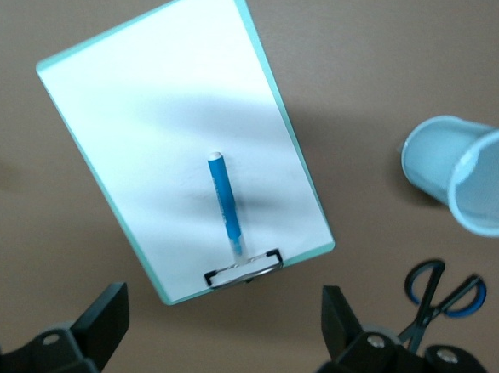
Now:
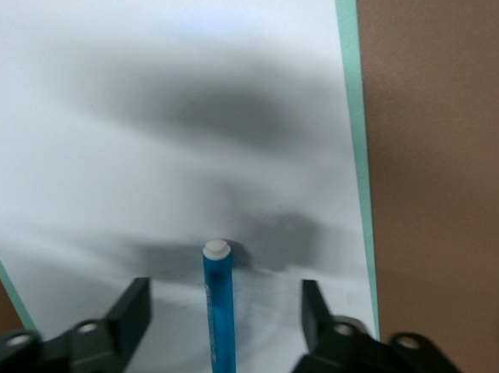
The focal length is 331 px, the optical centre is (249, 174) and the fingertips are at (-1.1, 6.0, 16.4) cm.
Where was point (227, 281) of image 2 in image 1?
[223, 170]
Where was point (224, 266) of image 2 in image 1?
[220, 162]
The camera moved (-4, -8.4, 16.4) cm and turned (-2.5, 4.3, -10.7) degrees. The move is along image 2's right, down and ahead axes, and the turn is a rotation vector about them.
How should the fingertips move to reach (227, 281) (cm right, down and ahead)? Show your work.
Match in image 1: (223, 170)
Lens distortion: small
Corrected for the turn = (223, 170) rotated by (2.5, -4.3, 10.7) degrees = (200, 148)
Disparity in y = 148 - 281 = -133 px
Pixels from centre = 148 - 174 = -26 px
Depth = (focal length * move down - pixels from centre * move ahead) / disparity = (331 * (-8.4) - (-26) * 16.4) / (-133) = (-2780.4 - (-426.4)) / (-133) = -2354 / (-133) = 17.7 cm
Right of the camera = (x - centre x) * depth / focal length = (227 - 249) * 17.7 / 331 = -1.2 cm
Down from the camera = (y - centre y) * depth / focal length = (281 - 174) * 17.7 / 331 = 5.7 cm
Offset = (right, down, depth) - fingertips = (-1.2, 5.7, 17.7) - (-1.1, 6.0, 16.4) = (-0.1, -0.3, 1.3) cm
Is that point where the fingertips would close? maybe
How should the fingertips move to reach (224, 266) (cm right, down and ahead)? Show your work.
Match in image 1: (220, 162)
Lens distortion: small
Corrected for the turn = (220, 162) rotated by (2.5, -4.3, 10.7) degrees = (199, 140)
Disparity in y = 140 - 266 = -126 px
Pixels from centre = 140 - 174 = -34 px
Depth = (focal length * move down - pixels from centre * move ahead) / disparity = (331 * (-8.4) - (-34) * 16.4) / (-126) = (-2780.4 - (-557.6)) / (-126) = -2222.8 / (-126) = 17.6 cm
Right of the camera = (x - centre x) * depth / focal length = (224 - 249) * 17.6 / 331 = -1.3 cm
Down from the camera = (y - centre y) * depth / focal length = (266 - 174) * 17.6 / 331 = 4.9 cm
Offset = (right, down, depth) - fingertips = (-1.3, 4.9, 17.6) - (-1.1, 6.0, 16.4) = (-0.2, -1.1, 1.2) cm
Is that point where the fingertips would close? maybe
